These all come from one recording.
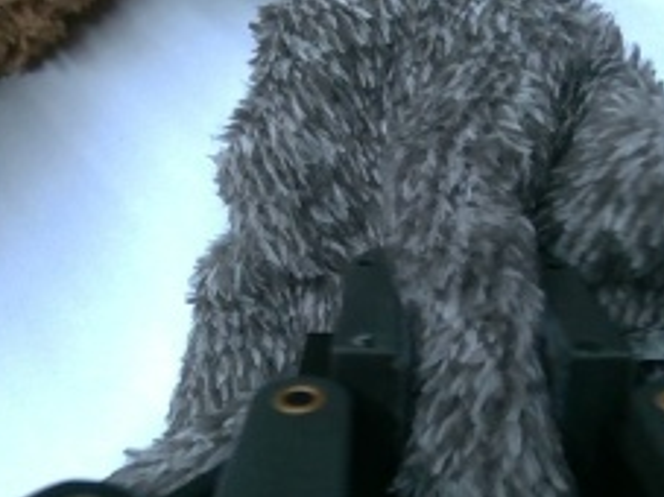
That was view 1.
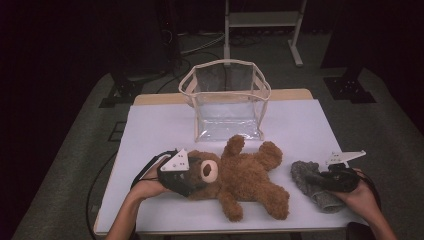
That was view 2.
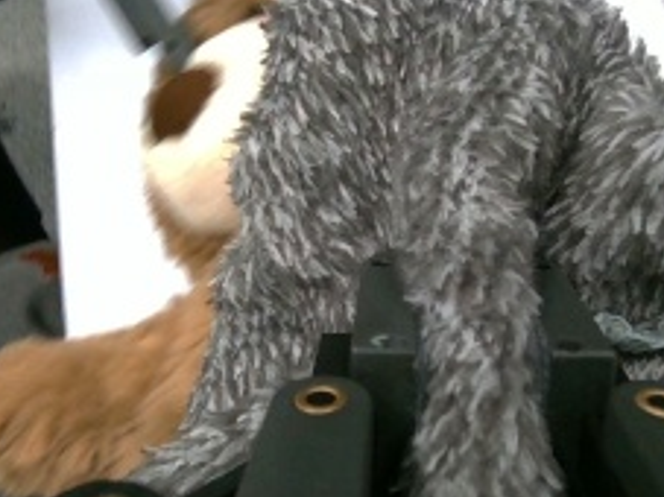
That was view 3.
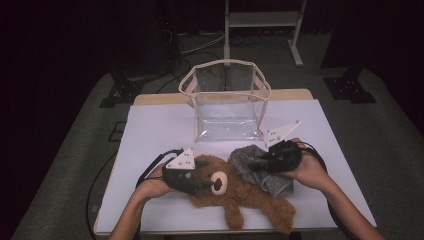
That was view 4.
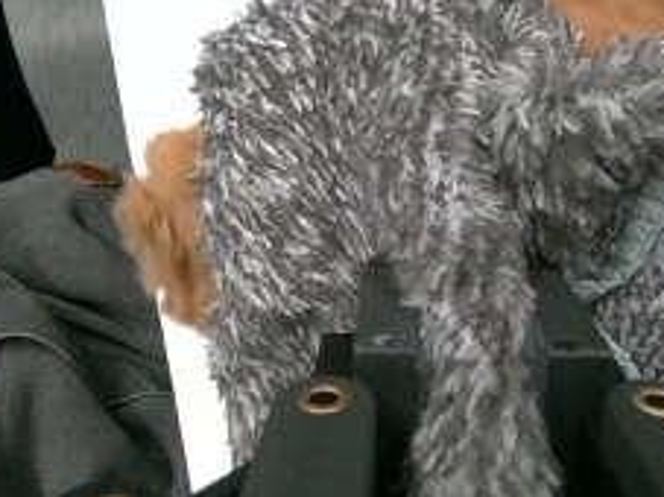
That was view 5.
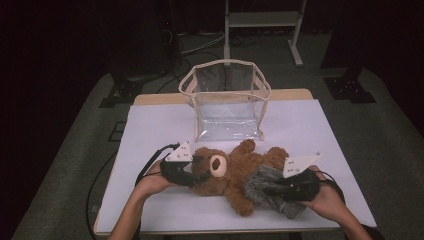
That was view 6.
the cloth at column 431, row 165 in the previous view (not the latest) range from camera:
0.09 m.
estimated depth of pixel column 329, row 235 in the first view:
0.10 m.
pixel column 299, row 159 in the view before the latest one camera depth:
0.13 m.
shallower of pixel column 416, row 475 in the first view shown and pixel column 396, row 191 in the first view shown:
Pixel column 416, row 475 in the first view shown.
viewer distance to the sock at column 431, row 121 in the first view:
0.09 m.
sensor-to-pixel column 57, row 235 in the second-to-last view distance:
0.34 m.
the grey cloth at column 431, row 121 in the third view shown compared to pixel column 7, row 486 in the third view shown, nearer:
The grey cloth at column 431, row 121 in the third view shown.
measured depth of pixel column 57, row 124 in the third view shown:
0.32 m.
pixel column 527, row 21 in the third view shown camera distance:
0.11 m.
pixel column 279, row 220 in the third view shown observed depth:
0.12 m.
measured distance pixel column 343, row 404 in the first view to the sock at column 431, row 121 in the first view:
0.05 m.
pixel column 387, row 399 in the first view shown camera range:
0.07 m.
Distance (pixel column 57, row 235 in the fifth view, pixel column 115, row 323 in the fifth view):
0.05 m.
